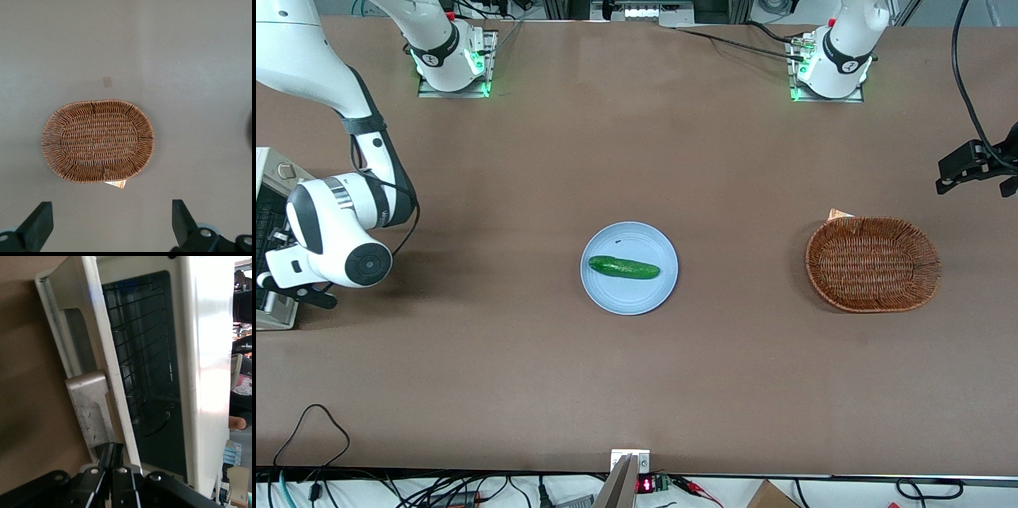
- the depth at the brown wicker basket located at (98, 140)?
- 57.4 cm
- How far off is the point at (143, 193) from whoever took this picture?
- 60.3 cm
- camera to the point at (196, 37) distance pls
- 55.6 cm
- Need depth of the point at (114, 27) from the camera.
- 54.7 cm
